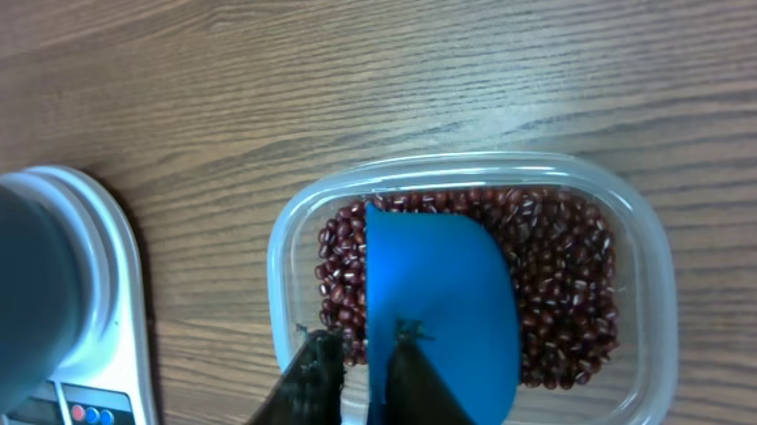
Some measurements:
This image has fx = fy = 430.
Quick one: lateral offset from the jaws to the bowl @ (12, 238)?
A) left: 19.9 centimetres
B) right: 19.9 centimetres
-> A) left: 19.9 centimetres
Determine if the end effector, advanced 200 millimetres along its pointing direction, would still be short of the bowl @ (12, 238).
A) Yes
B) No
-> B) No
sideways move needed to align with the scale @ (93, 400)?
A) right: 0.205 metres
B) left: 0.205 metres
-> B) left: 0.205 metres
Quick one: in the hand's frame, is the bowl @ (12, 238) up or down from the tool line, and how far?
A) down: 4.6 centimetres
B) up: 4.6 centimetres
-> A) down: 4.6 centimetres
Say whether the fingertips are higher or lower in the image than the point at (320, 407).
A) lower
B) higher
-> B) higher
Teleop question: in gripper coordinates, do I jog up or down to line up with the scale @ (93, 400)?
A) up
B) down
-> B) down
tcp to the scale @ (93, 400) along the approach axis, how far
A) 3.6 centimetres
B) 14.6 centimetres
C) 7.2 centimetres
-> B) 14.6 centimetres
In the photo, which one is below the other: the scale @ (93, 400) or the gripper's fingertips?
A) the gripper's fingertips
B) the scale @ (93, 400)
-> B) the scale @ (93, 400)
